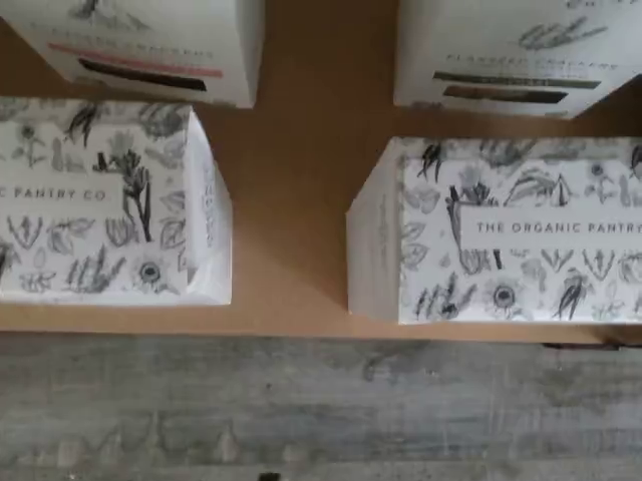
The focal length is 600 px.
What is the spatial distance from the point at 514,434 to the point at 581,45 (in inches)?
11.31

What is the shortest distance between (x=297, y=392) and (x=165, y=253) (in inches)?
10.69

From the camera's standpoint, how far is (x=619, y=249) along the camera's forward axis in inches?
8.17

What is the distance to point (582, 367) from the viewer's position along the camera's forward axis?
0.47 m

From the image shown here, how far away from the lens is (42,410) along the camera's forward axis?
429mm

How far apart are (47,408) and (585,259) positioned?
0.38 meters

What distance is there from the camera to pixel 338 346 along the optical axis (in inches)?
17.85

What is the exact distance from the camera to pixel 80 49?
0.32 metres

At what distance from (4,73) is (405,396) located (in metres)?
0.35

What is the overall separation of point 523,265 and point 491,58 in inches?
6.13

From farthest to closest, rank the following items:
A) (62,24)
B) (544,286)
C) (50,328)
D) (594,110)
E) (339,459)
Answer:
(339,459) → (594,110) → (50,328) → (62,24) → (544,286)

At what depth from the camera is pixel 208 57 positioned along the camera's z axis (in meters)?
0.31

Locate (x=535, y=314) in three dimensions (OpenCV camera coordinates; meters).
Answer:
(0.070, 0.021, 0.206)

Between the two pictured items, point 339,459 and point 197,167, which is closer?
point 197,167

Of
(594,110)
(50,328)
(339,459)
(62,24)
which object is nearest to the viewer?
(62,24)

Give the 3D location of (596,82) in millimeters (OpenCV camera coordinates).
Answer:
(150, -95, 343)

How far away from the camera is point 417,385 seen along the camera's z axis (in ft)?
1.49

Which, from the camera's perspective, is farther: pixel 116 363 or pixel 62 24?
pixel 116 363

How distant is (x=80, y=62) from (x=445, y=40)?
0.659ft

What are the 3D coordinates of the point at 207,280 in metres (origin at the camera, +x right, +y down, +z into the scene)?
(-0.046, 0.011, 0.229)

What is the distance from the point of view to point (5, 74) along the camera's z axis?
380 mm

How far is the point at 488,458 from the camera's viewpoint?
453 mm

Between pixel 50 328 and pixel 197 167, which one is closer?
pixel 197 167
